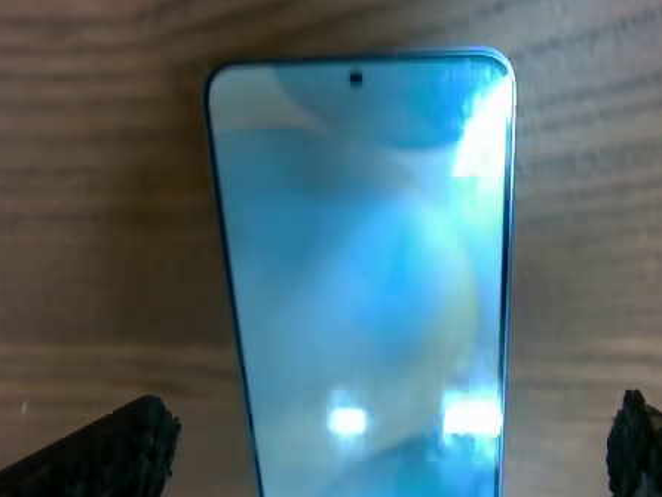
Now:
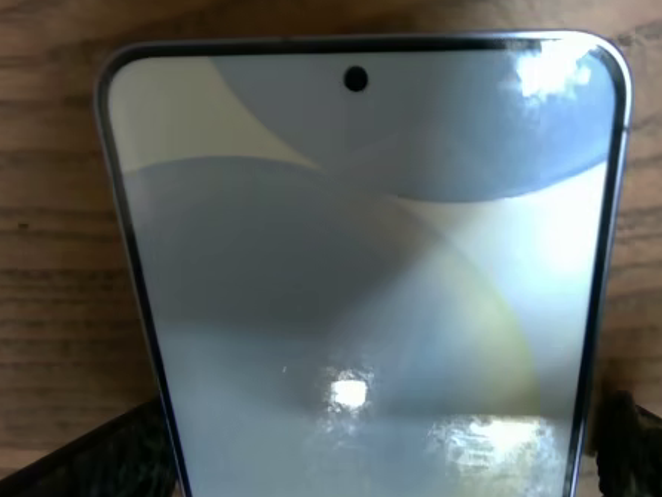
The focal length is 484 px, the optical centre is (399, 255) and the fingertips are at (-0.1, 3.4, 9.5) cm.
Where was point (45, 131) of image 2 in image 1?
[163, 116]
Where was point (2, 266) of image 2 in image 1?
[127, 209]
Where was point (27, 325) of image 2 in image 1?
[139, 250]
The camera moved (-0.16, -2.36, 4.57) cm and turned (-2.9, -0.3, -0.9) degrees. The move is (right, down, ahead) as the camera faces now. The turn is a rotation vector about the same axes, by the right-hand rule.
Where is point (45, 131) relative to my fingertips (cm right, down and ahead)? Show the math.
Same point in image 1: (163, 116)
Lens distortion: small
With the camera's turn undone = (163, 116) rotated by (2.9, 0.3, 0.9) degrees = (165, 86)
Shift in x = 165 - 45 = 120 px
Pixels from centre = 165 - 399 = -234 px
Depth = (focal length · move right - pixels from centre · move ahead) / shift = (484 · (-0.16) - (-234) · 4.57) / 120 = (-77.44 - (-1069.38)) / 120 = 991.94 / 120 = 8.3 cm
Right of the camera = (x - centre x) · depth / focal length = (45 - 399) · 8.3 / 484 = -6.1 cm
Down from the camera = (y - centre y) · depth / focal length = (131 - 255) · 8.3 / 484 = -2.1 cm
Offset = (right, down, depth) - fingertips = (-6.1, -2.1, 8.3) - (-0.1, 3.4, 9.5) = (-6.0, -5.5, -1.2) cm
Between the fingers? no
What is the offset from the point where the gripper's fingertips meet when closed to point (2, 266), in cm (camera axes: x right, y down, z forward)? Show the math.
Same point in image 1: (127, 209)
Lens distortion: small
With the camera's turn undone = (127, 209) rotated by (2.9, 0.3, 0.9) degrees = (130, 180)
Shift in x = 130 - 2 = 128 px
Pixels from centre = 130 - 399 = -269 px
Depth = (focal length · move right - pixels from centre · move ahead) / shift = (484 · (-0.16) - (-269) · 4.57) / 128 = (-77.44 - (-1229.33)) / 128 = 1151.89 / 128 = 9.0 cm
Right of the camera = (x - centre x) · depth / focal length = (2 - 399) · 9.0 / 484 = -7.4 cm
Down from the camera = (y - centre y) · depth / focal length = (266 - 255) · 9.0 / 484 = 0.2 cm
Offset = (right, down, depth) - fingertips = (-7.4, 0.2, 9.0) - (-0.1, 3.4, 9.5) = (-7.3, -3.2, -0.5) cm
Between the fingers? no
